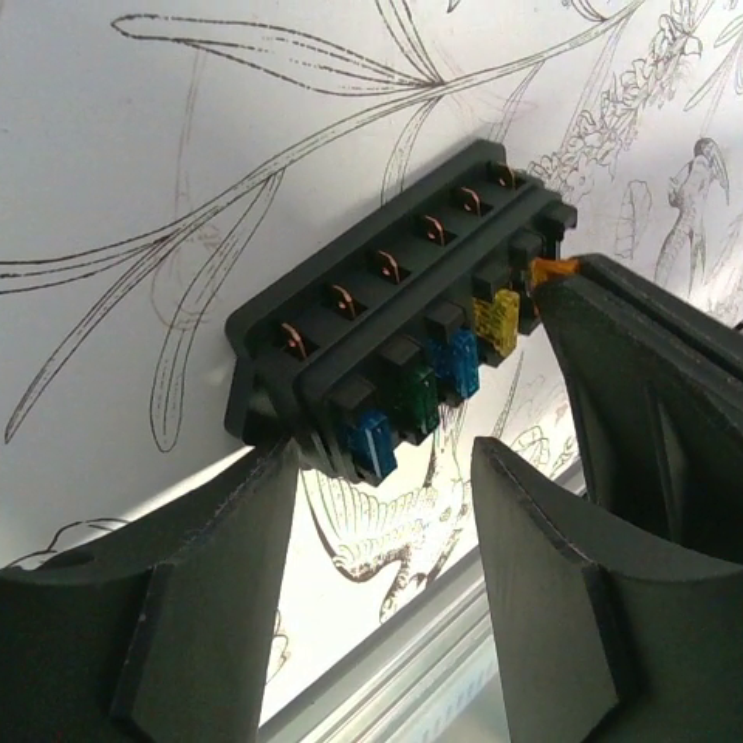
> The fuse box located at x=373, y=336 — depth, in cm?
Close to 13.2 centimetres.
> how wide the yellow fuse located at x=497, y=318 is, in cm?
Looks like 1.1 centimetres.
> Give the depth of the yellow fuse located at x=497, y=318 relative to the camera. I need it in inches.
Somewhere near 6.1 inches.
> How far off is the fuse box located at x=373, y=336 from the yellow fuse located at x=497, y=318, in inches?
Looks like 1.5 inches.
